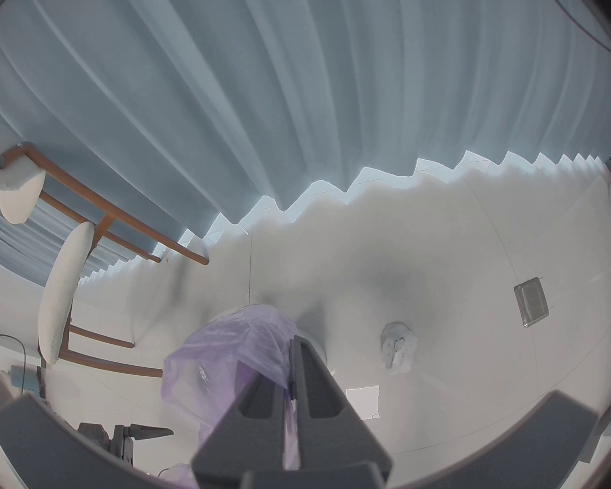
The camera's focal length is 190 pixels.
the point at (x=237, y=288) range from camera = 23.6 inches
the point at (x=257, y=270) distance to camera = 24.0 inches
d(the point at (x=379, y=180), the point at (x=257, y=270)) = 20.7 inches
front-most of the point at (x=379, y=180), the point at (x=124, y=262) = the point at (x=379, y=180)
the point at (x=381, y=144) z-depth = 20.3 inches
